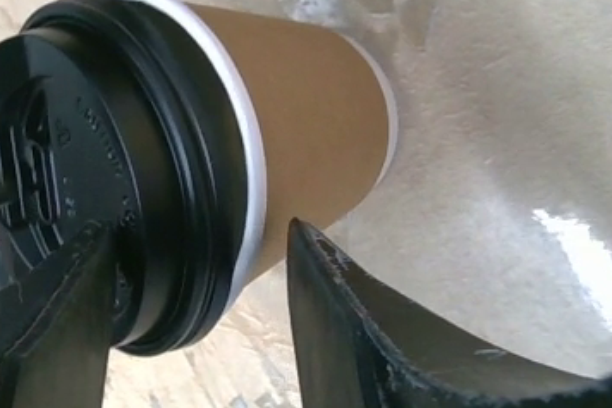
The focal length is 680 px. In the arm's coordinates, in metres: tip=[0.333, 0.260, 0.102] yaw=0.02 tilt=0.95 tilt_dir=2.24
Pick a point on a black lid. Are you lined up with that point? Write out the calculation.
Black lid: at (104, 117)
Spot straight below the gripper: (201, 234)
Gap right in the image ≈ -0.010 m
Gap up in the image ≈ 0.027 m
Image right, in the arm's axes = (cos(yaw), sin(yaw)) = (cos(0.02), sin(0.02)) = (1.000, 0.020)
Image up, in the arm's axes = (-sin(yaw), cos(yaw)) = (-0.020, 1.000)
Move = gap right × image right + gap up × image up = -0.010 × (1.000, 0.020) + 0.027 × (-0.020, 1.000) = (-0.011, 0.027) m
Goal = tip + move = (0.333, 0.260) + (-0.011, 0.027) = (0.322, 0.287) m
Distance to move = √((-0.011)² + 0.027²) = 0.029 m
Lined up (within 0.02 m)? 0.029 ≥ 0.02, so no
